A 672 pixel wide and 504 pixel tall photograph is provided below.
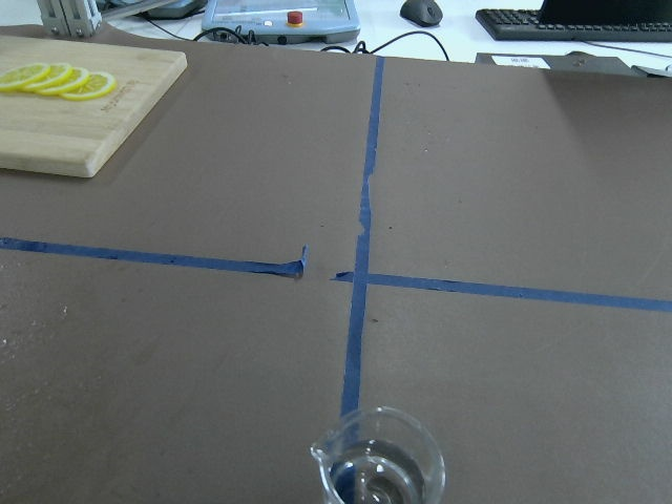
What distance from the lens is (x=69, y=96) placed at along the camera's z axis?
1.578ft

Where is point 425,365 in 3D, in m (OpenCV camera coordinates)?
(0.054, 0.071, 0.298)

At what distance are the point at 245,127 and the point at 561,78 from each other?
40.4cm

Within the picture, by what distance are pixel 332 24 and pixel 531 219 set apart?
2.203 ft

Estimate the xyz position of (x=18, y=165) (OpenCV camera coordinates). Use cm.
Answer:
(-27.6, -7.4, 41.8)

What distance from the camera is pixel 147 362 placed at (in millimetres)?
291

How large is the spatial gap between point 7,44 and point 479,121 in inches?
21.88

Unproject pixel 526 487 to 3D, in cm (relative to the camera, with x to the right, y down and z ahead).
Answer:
(9.7, 12.2, 24.8)

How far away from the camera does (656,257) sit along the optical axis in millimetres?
378

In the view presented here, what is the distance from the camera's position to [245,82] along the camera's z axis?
566mm

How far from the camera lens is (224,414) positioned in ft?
0.886

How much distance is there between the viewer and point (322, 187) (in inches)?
16.77

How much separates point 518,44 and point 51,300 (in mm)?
951

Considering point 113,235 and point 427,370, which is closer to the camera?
point 427,370

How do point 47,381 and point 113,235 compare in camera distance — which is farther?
point 113,235

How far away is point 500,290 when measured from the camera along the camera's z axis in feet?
1.136

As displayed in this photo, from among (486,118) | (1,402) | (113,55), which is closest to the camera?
(1,402)

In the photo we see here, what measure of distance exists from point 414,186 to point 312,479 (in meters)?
0.267

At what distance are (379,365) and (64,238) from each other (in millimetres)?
254

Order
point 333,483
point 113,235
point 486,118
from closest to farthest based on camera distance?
point 333,483 < point 113,235 < point 486,118

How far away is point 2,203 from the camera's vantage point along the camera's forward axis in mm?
392

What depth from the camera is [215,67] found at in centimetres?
59.0

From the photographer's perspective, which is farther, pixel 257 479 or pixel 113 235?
pixel 113 235
